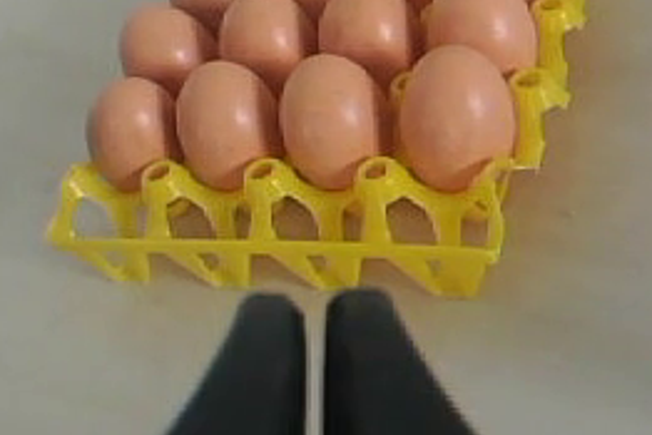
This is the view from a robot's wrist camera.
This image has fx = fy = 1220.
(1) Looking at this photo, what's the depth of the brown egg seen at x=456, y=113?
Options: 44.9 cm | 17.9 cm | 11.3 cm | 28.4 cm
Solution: 44.9 cm
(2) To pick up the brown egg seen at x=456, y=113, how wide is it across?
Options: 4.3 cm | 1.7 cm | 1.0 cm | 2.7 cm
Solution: 4.3 cm
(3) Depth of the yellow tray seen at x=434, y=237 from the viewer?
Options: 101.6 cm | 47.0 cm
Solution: 47.0 cm
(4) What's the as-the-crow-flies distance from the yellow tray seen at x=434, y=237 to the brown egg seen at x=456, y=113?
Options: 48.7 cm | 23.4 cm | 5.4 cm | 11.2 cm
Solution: 5.4 cm
